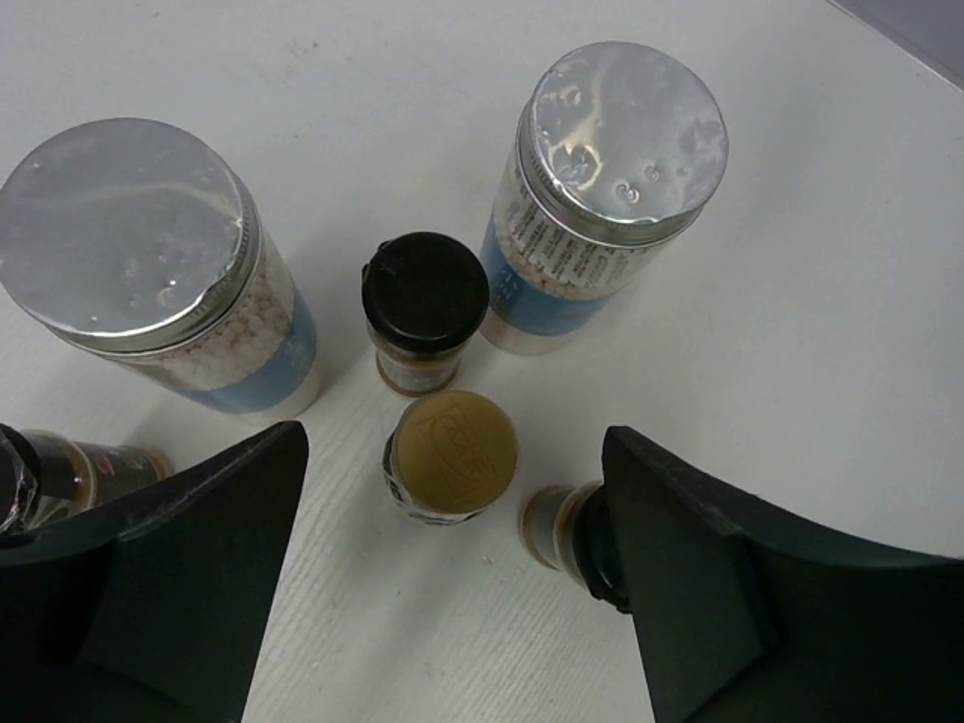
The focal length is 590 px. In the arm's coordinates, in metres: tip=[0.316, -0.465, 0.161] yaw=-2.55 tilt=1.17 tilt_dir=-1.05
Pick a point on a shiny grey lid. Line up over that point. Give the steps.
Shiny grey lid: at (128, 225)
Spot straight below the gripper: (454, 438)
Error right in the picture ≈ -0.078 m
Error up in the picture ≈ 0.044 m
Picture right, in the arm's axes = (cos(yaw), sin(yaw)) = (cos(-2.55), sin(-2.55)) = (-0.830, -0.558)
Picture up, in the arm's axes = (-sin(yaw), cos(yaw)) = (0.558, -0.830)
Move = error right * picture right + error up * picture up = -0.078 * (-0.830, -0.558) + 0.044 * (0.558, -0.830) = (0.089, 0.007) m
Target = tip + move = (0.316, -0.465) + (0.089, 0.007) = (0.405, -0.458) m
Distance to move = sqrt(0.089^2 + 0.007^2) = 0.089 m
Lined up before moving (within 0.02 m)? 0.089 >= 0.02, so no
